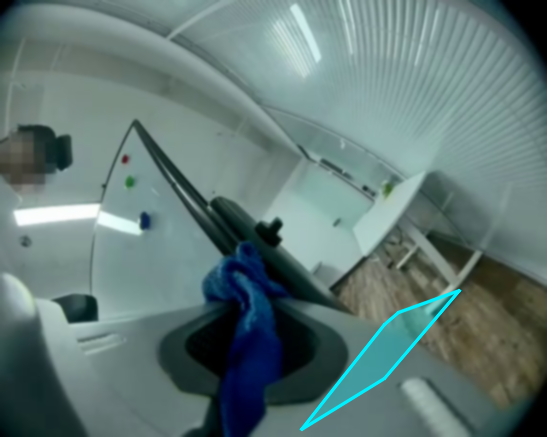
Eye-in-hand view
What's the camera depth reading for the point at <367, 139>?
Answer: That's 0.8 m.
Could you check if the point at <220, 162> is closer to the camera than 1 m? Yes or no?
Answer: No.
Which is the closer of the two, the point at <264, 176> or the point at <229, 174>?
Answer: the point at <229, 174>
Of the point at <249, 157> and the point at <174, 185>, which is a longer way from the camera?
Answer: My answer is the point at <249, 157>.
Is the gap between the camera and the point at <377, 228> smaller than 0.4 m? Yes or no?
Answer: No.
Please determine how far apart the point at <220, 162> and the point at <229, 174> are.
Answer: About 0.4 m, straight-line.
